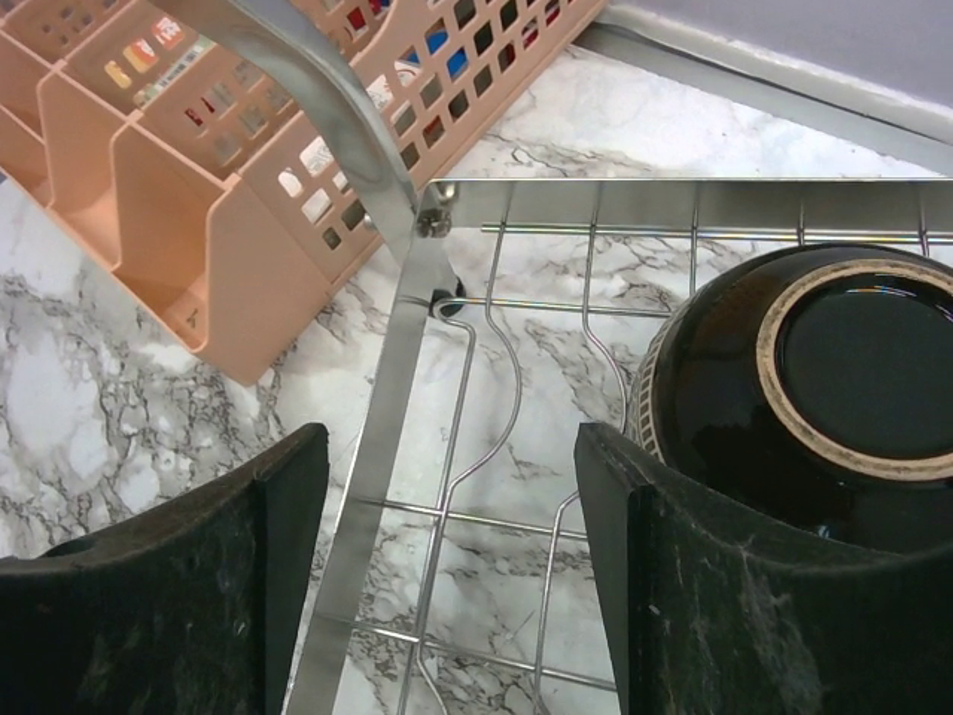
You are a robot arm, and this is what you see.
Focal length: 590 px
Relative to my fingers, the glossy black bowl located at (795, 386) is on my right.
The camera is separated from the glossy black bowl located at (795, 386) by 13.0cm.
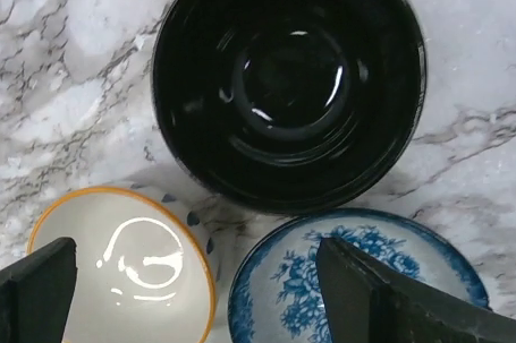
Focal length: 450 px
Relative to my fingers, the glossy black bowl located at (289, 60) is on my right.
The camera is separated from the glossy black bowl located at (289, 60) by 22.4cm.
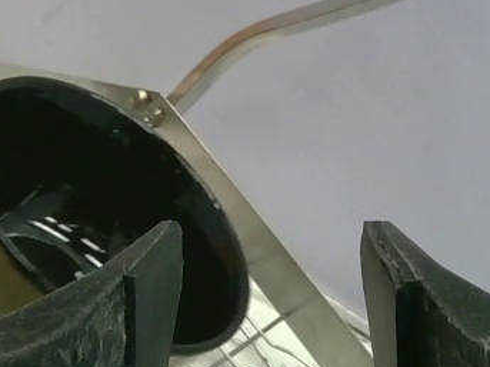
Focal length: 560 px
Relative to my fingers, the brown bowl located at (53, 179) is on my left.
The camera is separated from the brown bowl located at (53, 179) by 21.0cm.
